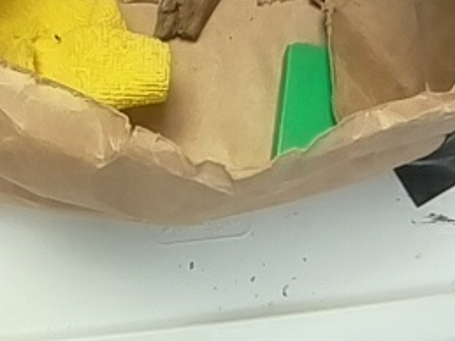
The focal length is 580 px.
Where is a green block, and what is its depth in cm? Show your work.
Location: (306, 118)
Endpoints: (280, 100), (331, 100)
Apparent span = 331 - 280 = 51 px
True span ≈ 2.4 cm
Distance = focal length × true span / apparent span = 580 × 2.4 / 51 = 27.3 cm
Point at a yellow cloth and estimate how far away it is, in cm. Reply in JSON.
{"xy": [53, 23], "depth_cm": 26.8}
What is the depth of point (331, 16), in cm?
27.8
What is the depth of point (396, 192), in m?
0.28
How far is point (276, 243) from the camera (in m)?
0.28
